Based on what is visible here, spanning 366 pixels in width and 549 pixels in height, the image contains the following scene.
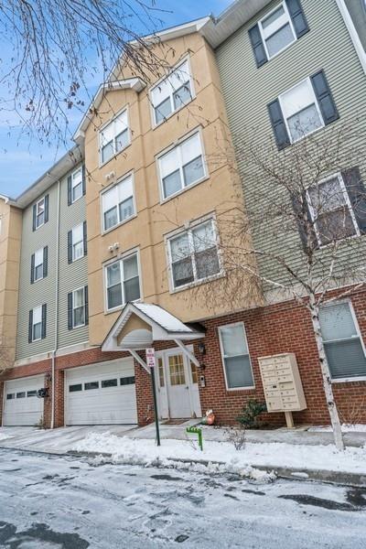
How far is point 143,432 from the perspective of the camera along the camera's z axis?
32.4ft

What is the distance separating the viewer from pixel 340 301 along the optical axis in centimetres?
796

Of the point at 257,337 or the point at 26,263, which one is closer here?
the point at 257,337

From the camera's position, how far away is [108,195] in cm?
1380

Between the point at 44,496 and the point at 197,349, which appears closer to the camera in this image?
the point at 44,496

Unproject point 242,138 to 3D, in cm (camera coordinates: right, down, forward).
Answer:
(190, -430, 1061)

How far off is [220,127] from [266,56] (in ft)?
9.68

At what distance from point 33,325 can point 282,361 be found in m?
13.6

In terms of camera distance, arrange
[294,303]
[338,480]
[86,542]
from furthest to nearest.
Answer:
[294,303] > [338,480] > [86,542]

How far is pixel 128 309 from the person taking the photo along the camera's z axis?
9.91m

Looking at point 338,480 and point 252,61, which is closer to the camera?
point 338,480

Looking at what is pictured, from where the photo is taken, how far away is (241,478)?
5.15 m

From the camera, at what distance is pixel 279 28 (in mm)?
10812

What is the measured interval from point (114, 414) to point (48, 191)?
13.1 m

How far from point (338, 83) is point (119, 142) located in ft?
27.7

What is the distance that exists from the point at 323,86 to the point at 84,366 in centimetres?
1302

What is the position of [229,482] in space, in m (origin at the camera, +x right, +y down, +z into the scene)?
(0.69, 3.11, 5.01)

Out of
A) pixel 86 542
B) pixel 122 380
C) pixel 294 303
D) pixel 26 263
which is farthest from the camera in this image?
pixel 26 263

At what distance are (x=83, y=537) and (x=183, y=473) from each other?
2.47 metres

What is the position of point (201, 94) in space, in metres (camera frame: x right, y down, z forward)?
(0.62, -5.98, 11.16)

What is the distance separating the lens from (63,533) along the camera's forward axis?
3787mm

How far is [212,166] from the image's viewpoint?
1030cm

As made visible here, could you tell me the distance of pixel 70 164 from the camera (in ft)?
57.5
